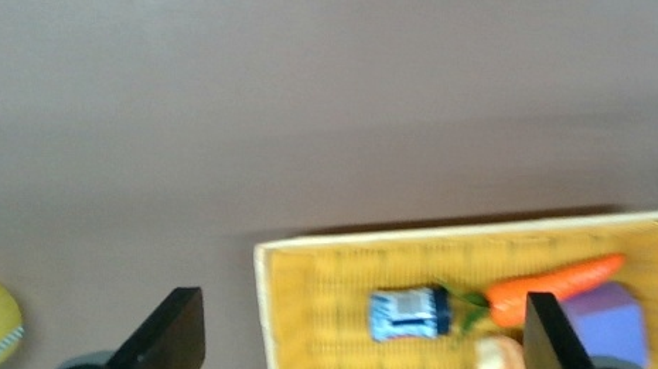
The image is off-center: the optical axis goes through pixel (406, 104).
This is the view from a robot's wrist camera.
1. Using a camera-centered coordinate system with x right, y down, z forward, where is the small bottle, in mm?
(11, 198, 516)
